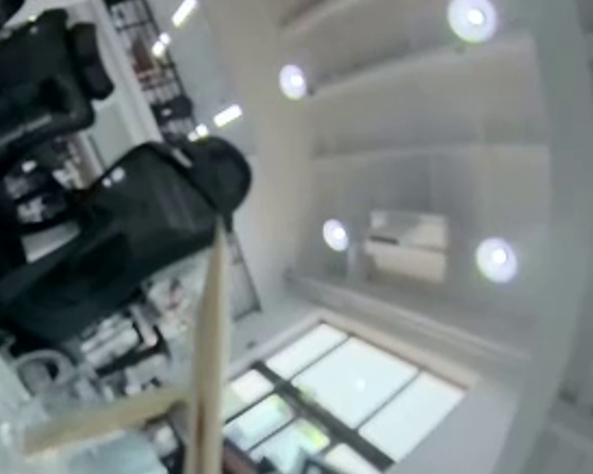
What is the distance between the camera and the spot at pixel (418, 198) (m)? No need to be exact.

5.58 metres.

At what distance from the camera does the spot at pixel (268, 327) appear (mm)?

6198 millimetres.

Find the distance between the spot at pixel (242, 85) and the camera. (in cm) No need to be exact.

603 centimetres.

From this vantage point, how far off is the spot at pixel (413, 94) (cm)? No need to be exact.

512 centimetres.

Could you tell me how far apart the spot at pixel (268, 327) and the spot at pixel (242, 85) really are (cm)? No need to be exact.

454 centimetres.

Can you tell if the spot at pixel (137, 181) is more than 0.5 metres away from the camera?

Yes.

